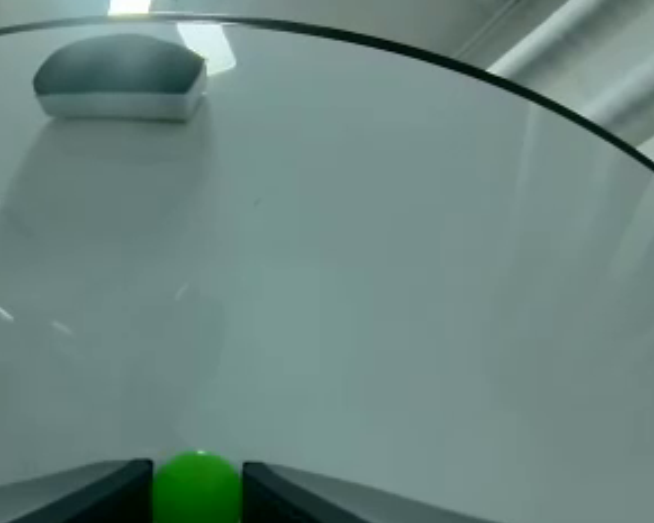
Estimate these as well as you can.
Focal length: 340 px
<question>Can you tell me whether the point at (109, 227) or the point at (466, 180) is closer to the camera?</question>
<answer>The point at (109, 227)</answer>
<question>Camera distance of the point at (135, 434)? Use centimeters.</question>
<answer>9 centimeters</answer>
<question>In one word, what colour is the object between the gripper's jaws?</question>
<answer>Green</answer>
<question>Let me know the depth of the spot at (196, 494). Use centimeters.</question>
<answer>9 centimeters</answer>
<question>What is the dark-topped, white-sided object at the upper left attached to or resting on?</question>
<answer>the glossy white surface</answer>
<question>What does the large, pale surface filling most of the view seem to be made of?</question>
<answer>It seems to be made of a smooth, glossy material, like a whiteboard or glass.</answer>
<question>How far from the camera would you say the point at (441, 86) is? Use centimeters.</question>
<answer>30 centimeters</answer>
